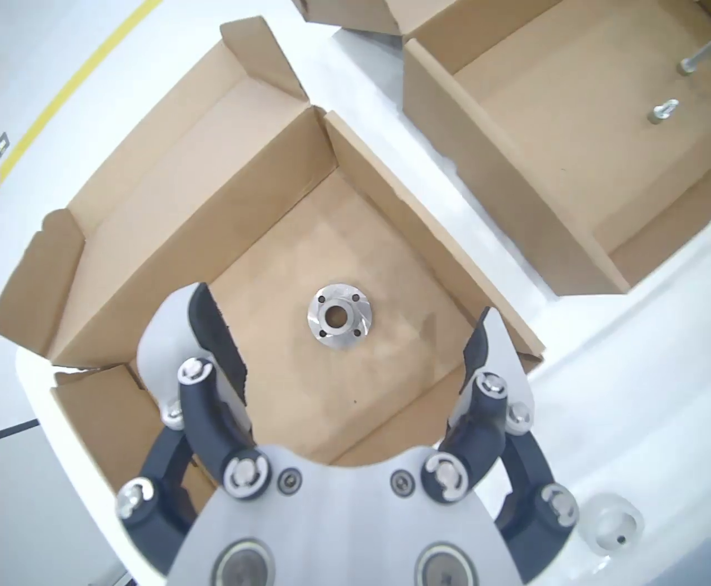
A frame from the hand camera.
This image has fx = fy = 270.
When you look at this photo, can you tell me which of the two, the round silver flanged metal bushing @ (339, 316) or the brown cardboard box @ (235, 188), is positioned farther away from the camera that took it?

The round silver flanged metal bushing.

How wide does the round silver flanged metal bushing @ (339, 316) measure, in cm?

5.5 cm.

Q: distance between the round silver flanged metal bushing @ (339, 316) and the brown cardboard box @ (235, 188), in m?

0.129 m.

